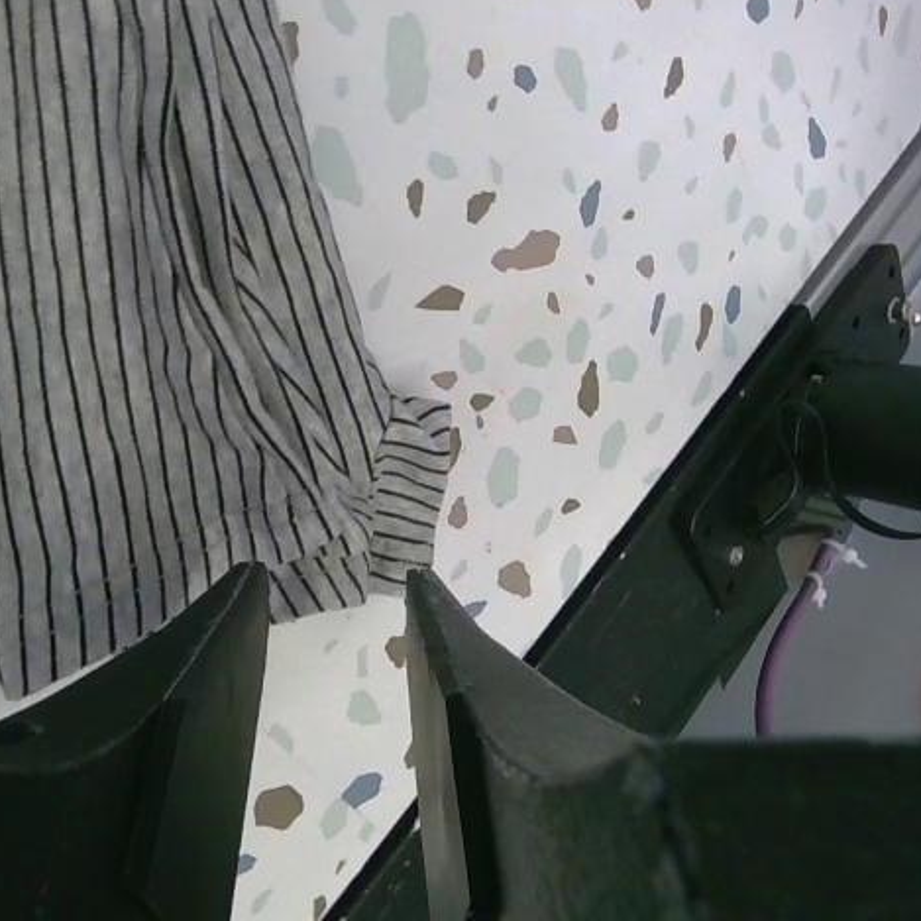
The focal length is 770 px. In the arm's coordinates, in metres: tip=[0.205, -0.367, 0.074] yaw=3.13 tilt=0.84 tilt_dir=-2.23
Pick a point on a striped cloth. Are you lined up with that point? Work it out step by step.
Striped cloth: at (79, 199)
Spot straight below the gripper: (225, 519)
Error right in the picture: about -0.028 m
Error up in the picture: about 0.075 m
Picture right, in the arm's axes = (cos(yaw), sin(yaw)) = (cos(3.13), sin(3.13)) = (-1.000, 0.012)
Picture up, in the arm's axes = (-sin(yaw), cos(yaw)) = (-0.012, -1.000)
Move = error right * picture right + error up * picture up = -0.028 * (-1.000, 0.012) + 0.075 * (-0.012, -1.000) = (0.027, -0.075) m
New position = tip + move = (0.205, -0.367) + (0.027, -0.075) = (0.232, -0.442) m
Length of the move = sqrt(0.027^2 + (-0.075)^2) = 0.080 m
Lined up (within 0.02 m)? 0.080 >= 0.02, so no
